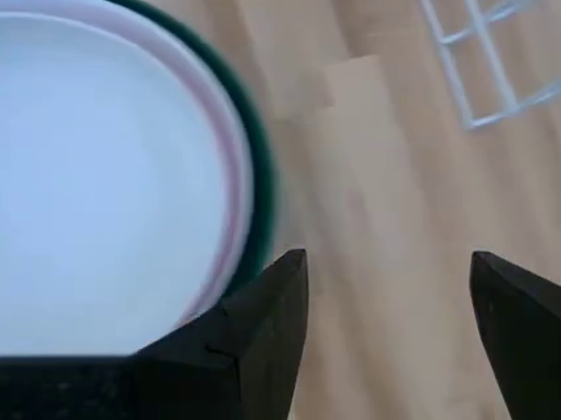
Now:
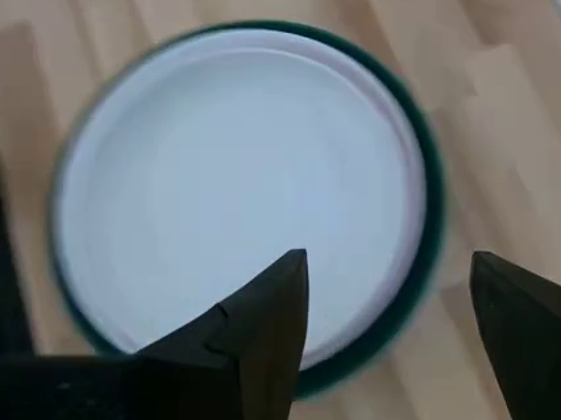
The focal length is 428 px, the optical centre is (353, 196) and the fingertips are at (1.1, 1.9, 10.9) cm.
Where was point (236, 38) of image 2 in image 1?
out of view
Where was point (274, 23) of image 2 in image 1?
out of view
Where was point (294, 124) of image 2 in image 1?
[102, 114]
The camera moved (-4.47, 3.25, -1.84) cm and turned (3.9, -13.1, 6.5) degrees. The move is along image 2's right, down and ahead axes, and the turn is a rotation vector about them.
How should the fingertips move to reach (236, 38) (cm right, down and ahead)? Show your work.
Match in image 1: out of view, so can't triangulate
Depth by eye ≈ 29.1 cm
Right of the camera = (x - centre x) * depth / focal length = (236 - 353) * 29.1 / 428 = -8.0 cm
Down from the camera = (y - centre y) * depth / focal length = (38 - 196) * 29.1 / 428 = -10.7 cm
Offset = (right, down, depth) - fingertips = (-8.0, -10.7, 29.1) - (1.1, 1.9, 10.9) = (-9.1, -12.6, 18.2) cm
Between the fingers? no
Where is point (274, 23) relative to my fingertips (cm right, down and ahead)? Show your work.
Match in image 1: out of view, so can't triangulate
Depth by eye ≈ 29.5 cm
Right of the camera ≈ -5.5 cm
Down from the camera ≈ -12.1 cm
Offset = (right, down, depth) - fingertips = (-5.5, -12.1, 29.5) - (1.1, 1.9, 10.9) = (-6.6, -14.0, 18.6) cm
Between the fingers? no
